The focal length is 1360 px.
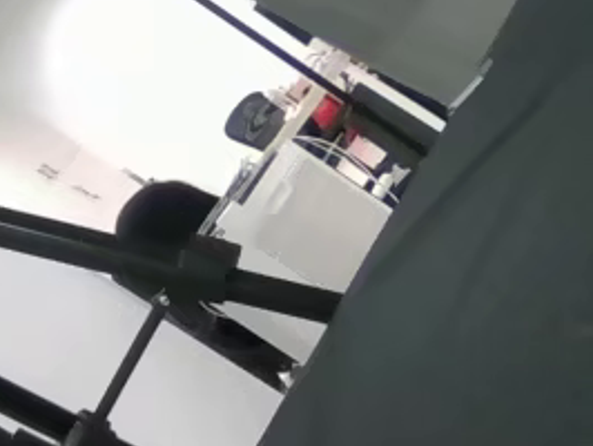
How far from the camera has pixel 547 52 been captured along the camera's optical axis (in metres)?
0.63

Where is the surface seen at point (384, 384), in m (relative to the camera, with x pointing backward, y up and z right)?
(-0.498, -0.059, 0.032)

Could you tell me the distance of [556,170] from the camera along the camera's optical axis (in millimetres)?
456

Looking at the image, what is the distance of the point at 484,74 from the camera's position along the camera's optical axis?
800 millimetres

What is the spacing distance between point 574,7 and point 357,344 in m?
0.20

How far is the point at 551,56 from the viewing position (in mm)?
616

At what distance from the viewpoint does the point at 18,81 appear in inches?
304.79

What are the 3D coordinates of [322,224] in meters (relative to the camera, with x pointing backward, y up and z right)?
(-2.631, -0.002, 0.049)

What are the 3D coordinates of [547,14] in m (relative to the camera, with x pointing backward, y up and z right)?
(-0.713, 0.111, 0.133)

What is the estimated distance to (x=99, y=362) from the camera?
2.51 metres

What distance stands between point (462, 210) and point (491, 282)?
13.8cm

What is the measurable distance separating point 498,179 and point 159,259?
0.30 m

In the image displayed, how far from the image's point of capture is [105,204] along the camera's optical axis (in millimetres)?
7769

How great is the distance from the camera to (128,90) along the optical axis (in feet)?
25.38

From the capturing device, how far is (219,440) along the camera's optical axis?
268.7 centimetres
